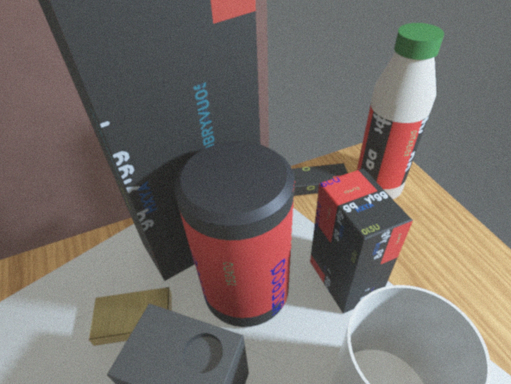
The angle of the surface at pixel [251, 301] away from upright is 0 degrees.
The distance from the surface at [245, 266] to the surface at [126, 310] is 11.5 cm.
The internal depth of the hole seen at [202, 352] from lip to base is 0.5 cm.
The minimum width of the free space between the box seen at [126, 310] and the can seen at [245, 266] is 2.5 cm.
